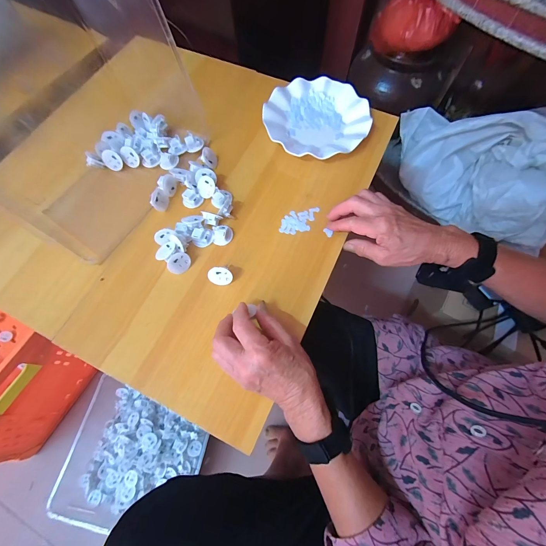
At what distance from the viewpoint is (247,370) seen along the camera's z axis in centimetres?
28.0

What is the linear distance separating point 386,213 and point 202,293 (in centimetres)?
26.7

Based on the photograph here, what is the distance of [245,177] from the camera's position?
0.47 meters

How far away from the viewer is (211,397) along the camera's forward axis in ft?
1.06

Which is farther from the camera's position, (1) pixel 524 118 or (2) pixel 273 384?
(1) pixel 524 118

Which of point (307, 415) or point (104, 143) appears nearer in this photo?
point (307, 415)

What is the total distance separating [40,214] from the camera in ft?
1.41

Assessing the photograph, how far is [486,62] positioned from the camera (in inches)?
33.36

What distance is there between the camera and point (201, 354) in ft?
1.15

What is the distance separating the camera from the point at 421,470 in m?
0.28

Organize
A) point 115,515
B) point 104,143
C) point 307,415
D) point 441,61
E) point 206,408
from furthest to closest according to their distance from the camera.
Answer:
point 441,61, point 115,515, point 104,143, point 206,408, point 307,415

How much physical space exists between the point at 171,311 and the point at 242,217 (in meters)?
0.18

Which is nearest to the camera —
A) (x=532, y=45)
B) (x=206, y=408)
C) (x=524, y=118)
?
(x=206, y=408)

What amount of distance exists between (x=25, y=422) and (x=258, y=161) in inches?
32.42

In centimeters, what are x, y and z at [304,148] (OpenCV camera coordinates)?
(5.4, -21.0, 46.8)

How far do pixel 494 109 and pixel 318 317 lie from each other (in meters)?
1.07

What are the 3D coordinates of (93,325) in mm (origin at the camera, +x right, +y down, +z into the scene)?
(-237, 70, 356)

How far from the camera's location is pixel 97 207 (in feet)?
1.46

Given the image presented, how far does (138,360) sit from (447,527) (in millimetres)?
372

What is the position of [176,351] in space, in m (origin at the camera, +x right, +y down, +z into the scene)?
(-0.126, 0.103, 0.350)

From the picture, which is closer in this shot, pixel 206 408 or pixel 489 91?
pixel 206 408

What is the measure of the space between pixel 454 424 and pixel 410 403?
0.210 ft

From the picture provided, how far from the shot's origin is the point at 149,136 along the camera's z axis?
1.534 ft
